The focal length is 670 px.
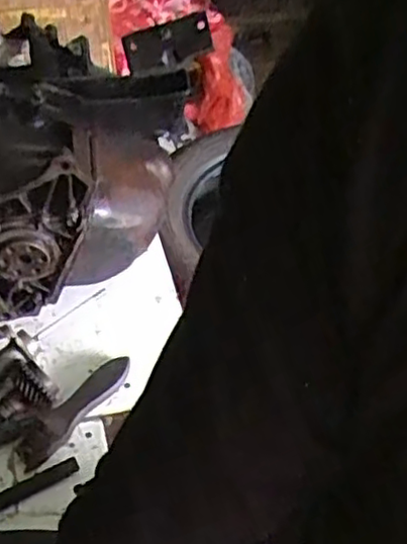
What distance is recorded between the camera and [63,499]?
734 mm

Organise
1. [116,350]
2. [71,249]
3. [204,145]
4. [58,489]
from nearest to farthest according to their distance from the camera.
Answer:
[58,489] → [71,249] → [116,350] → [204,145]

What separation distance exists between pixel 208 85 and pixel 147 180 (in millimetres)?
1209

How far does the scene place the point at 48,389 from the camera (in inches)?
31.04

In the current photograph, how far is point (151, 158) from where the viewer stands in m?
0.90

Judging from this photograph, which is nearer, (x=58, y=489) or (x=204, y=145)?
(x=58, y=489)

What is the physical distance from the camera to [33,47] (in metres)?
0.89

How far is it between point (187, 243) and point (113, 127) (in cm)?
36.6

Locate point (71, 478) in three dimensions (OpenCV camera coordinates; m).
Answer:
(-0.152, 0.236, 0.747)

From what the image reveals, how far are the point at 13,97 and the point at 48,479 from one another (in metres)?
0.44

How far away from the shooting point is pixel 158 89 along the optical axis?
0.85 metres

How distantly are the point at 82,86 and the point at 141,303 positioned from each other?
0.28 metres

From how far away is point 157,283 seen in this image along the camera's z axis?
946 millimetres

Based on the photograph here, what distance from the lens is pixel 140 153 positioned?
87.3cm

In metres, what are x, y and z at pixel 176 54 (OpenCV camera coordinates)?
(-0.032, -0.255, 0.847)

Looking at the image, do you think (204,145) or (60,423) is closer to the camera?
(60,423)

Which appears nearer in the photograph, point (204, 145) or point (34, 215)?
point (34, 215)

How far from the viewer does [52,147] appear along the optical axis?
2.726ft

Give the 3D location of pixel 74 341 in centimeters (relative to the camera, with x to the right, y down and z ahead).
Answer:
(-17.0, 9.2, 88.3)

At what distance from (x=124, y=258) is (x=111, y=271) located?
2.7cm

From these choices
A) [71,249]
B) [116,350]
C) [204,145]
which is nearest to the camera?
[71,249]

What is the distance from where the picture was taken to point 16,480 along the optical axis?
2.462 ft

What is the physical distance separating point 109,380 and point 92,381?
2.1cm
